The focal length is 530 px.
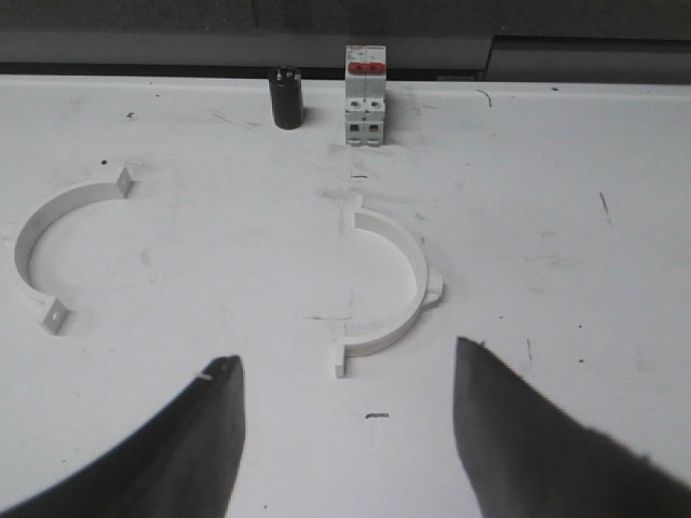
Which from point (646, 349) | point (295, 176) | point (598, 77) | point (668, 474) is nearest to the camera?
point (668, 474)

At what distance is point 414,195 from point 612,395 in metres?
0.214

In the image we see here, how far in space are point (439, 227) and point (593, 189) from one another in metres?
0.141

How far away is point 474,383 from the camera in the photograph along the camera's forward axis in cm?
10.0

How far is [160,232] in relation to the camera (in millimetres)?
444

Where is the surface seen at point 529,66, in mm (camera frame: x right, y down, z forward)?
(189, -182, 541)

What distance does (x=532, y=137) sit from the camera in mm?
502

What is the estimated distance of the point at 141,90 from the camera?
549mm

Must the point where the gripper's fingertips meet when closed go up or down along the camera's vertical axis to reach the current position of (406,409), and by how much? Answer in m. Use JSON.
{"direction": "down", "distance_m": 0.077}

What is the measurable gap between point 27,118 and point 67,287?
0.717ft

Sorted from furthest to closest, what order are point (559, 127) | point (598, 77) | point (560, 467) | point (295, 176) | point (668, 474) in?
point (598, 77)
point (559, 127)
point (295, 176)
point (668, 474)
point (560, 467)

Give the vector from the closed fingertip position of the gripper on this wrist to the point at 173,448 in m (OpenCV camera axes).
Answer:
(-0.027, -0.003, -0.039)

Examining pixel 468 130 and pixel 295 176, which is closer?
pixel 295 176

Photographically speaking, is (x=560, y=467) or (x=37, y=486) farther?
(x=37, y=486)

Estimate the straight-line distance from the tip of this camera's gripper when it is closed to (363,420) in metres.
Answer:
0.249

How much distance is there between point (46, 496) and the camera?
0.067m

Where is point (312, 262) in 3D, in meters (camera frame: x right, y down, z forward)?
(-0.024, 0.013, 0.425)

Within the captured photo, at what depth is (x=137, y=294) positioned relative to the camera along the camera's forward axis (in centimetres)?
40.9

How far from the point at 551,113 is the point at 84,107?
0.460 meters

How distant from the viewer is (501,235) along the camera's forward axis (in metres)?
0.437

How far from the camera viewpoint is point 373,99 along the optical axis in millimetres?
468

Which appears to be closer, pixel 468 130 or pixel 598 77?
pixel 468 130

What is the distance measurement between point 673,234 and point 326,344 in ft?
0.970

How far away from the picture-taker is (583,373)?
1.206ft

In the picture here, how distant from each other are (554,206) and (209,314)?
0.974ft

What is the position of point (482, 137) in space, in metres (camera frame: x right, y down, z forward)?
(0.132, -0.103, 0.503)

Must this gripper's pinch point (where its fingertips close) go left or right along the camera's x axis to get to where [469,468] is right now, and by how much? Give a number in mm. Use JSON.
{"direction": "right", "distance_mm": 22}
